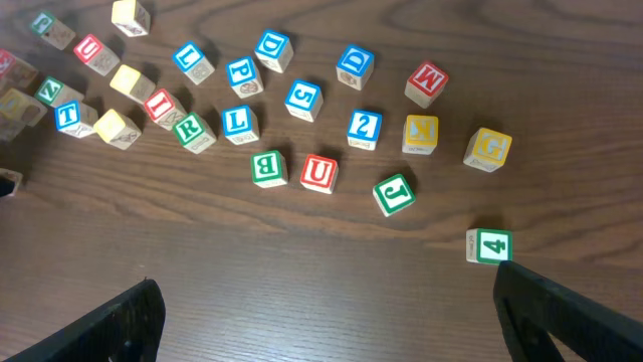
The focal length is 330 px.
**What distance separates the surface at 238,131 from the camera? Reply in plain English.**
Measured from the camera, the surface at 238,131 is 343 mm away.

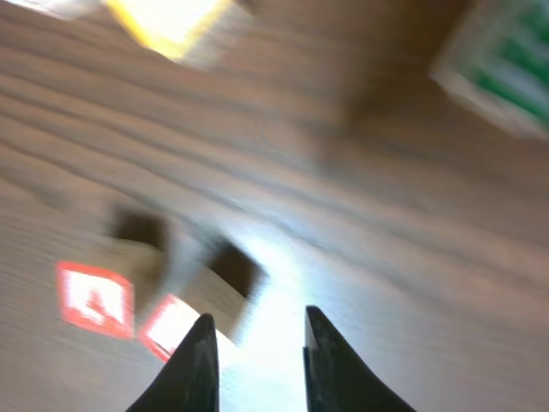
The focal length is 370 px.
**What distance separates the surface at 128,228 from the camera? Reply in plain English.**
Measured from the camera, the surface at 128,228 is 171 mm away.

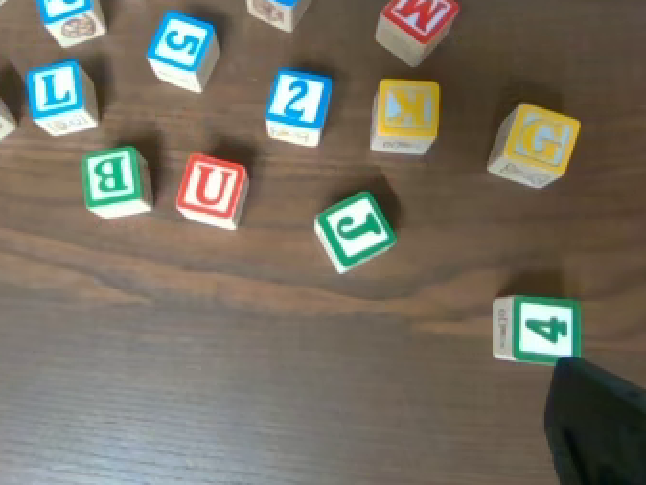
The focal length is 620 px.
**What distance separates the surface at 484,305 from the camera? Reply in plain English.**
Measured from the camera, the surface at 484,305 is 346 mm away.

